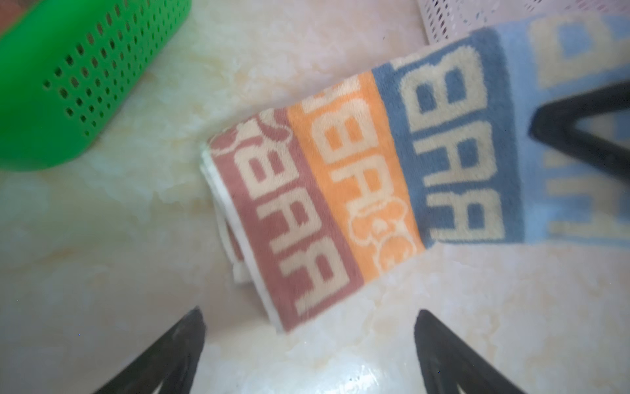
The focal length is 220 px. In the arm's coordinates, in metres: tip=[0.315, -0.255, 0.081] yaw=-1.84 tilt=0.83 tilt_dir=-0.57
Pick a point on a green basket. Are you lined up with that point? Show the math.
Green basket: pixel (62, 77)
Spot straight below the gripper: (277, 305)
Offset right in the picture ≈ -0.115 m
Offset up in the picture ≈ 0.101 m
Picture right, in the arm's axes = (cos(yaw), sin(yaw)) = (cos(-1.84), sin(-1.84)) = (-0.266, -0.964)
Picture up, in the arm's axes = (-sin(yaw), cos(yaw)) = (0.964, -0.266)
Move = offset right × picture right + offset up × picture up = -0.115 × (-0.266, -0.964) + 0.101 × (0.964, -0.266) = (0.128, 0.084) m
Target = tip + move = (0.315, -0.255) + (0.128, 0.084) = (0.443, -0.171) m
Length of the move = √(0.128² + 0.084²) = 0.153 m
Lined up (within 0.02 m)? 0.153 ≥ 0.02, so no
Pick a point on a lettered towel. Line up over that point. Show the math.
Lettered towel: pixel (401, 162)
Spot straight below the gripper: (277, 305)
Offset right in the picture ≈ 0.072 m
Offset up in the picture ≈ 0.087 m
Picture right, in the arm's axes = (cos(yaw), sin(yaw)) = (cos(-1.84), sin(-1.84)) = (-0.266, -0.964)
Picture up, in the arm's axes = (-sin(yaw), cos(yaw)) = (0.964, -0.266)
Move = offset right × picture right + offset up × picture up = 0.072 × (-0.266, -0.964) + 0.087 × (0.964, -0.266) = (0.065, -0.093) m
Target = tip + move = (0.315, -0.255) + (0.065, -0.093) = (0.380, -0.348) m
Length of the move = √(0.065² + (-0.093)²) = 0.113 m
Already lined up (within 0.02 m)? 0.113 ≥ 0.02, so no
